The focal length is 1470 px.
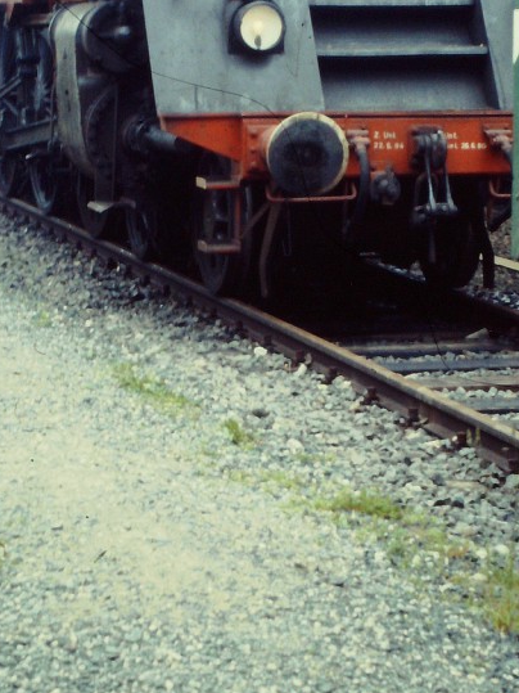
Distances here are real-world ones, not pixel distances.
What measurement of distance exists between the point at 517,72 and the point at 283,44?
3423mm

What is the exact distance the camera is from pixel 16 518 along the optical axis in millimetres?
4840

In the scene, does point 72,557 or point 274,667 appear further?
point 72,557

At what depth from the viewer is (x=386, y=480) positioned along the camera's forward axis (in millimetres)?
5317

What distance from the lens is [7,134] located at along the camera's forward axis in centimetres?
1167

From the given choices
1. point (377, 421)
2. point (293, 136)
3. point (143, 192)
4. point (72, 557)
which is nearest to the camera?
point (72, 557)

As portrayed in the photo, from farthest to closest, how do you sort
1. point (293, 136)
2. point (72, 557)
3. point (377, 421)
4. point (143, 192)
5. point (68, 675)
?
point (143, 192), point (293, 136), point (377, 421), point (72, 557), point (68, 675)

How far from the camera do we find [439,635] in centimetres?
398

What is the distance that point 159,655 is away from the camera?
12.6ft

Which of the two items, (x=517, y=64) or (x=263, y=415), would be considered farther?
(x=263, y=415)

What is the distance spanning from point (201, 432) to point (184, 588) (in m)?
1.67

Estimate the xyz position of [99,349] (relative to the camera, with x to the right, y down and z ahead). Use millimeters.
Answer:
(-796, 10, 7405)

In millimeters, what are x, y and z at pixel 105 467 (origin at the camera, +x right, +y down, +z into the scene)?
(-554, 434, 5413)

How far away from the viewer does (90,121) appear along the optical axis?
8.49 metres

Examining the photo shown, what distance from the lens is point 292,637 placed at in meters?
3.96

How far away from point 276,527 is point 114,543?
1.71 ft

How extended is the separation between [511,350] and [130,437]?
2.22m

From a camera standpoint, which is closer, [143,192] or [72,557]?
[72,557]

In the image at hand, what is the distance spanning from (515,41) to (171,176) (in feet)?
15.2

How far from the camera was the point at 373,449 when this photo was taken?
5.67 metres

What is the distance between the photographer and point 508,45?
8.02 m

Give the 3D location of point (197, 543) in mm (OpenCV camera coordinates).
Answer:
(-192, 607, 4650)

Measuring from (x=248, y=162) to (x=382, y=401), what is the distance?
1697mm
